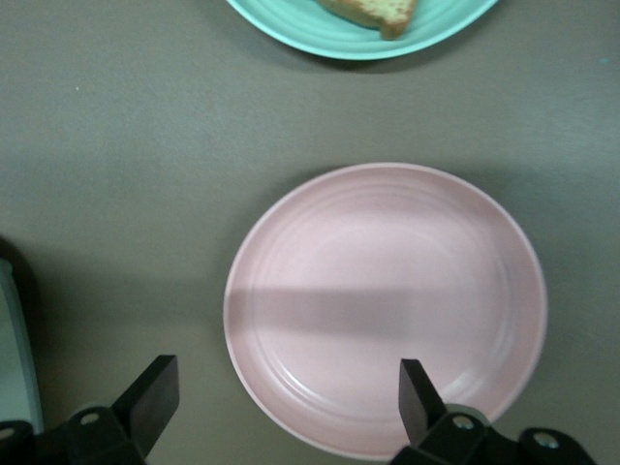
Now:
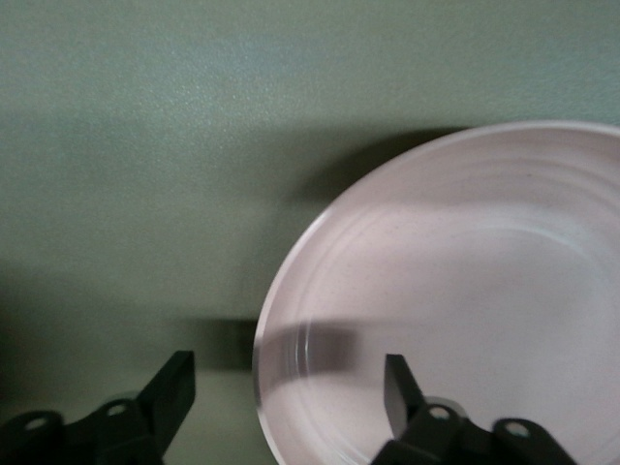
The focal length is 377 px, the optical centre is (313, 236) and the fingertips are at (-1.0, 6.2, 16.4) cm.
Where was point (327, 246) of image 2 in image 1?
[272, 238]
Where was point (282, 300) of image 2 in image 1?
[242, 273]
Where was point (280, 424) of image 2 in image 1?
[243, 357]
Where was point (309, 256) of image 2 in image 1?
[259, 243]
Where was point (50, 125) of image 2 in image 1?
[101, 163]
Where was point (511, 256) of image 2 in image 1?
[391, 246]
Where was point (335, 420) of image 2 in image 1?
[282, 359]
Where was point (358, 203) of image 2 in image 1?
[290, 208]
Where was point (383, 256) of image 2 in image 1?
[309, 245]
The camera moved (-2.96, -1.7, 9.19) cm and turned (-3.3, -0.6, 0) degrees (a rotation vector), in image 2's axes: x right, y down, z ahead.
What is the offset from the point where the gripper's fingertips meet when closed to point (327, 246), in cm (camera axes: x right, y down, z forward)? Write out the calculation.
Match in image 1: (272, 238)
Lens distortion: small
Without the rotation = (272, 238) rotated by (3.3, 0.6, 0) degrees = (276, 216)
Disparity in x = 276 − 327 = -51 px
Pixels from centre = 276 − 313 = -37 px
Depth = (focal length × move right − pixels from centre × move ahead) / disparity = (377 × (-2.96) − (-37) × 9.19) / (-51) = (-1115.92 − (-340.03)) / (-51) = -775.89 / (-51) = 15.2 cm
Right of the camera = (x − centre x) × depth / focal length = (327 − 313) × 15.2 / 377 = 0.6 cm
Down from the camera = (y − centre y) × depth / focal length = (246 − 236) × 15.2 / 377 = 0.4 cm
From the fingertips = (right, down, depth) − fingertips = (0.6, 0.4, 15.2) − (-1.0, 6.2, 16.4) = (1.6, -5.8, -1.2) cm
Between the fingers? no
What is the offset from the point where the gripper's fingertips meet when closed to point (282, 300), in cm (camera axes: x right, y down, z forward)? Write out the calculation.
Match in image 1: (242, 273)
Lens distortion: small
Without the rotation = (242, 273) rotated by (3.3, 0.6, 0) degrees = (246, 251)
Disparity in y = 251 − 300 = -49 px
Pixels from centre = 251 − 236 = 15 px
Depth = (focal length × move down − pixels from centre × move ahead) / disparity = (377 × (-1.7) − 15 × 9.19) / (-49) = (-640.9 − 137.85) / (-49) = -778.75 / (-49) = 15.9 cm
Right of the camera = (x − centre x) × depth / focal length = (282 − 313) × 15.9 / 377 = -1.3 cm
Down from the camera = (y − centre y) × depth / focal length = (300 − 236) × 15.9 / 377 = 2.7 cm
From the fingertips = (right, down, depth) − fingertips = (-1.3, 2.7, 15.9) − (-1.0, 6.2, 16.4) = (-0.3, -3.5, -0.5) cm
Between the fingers? no
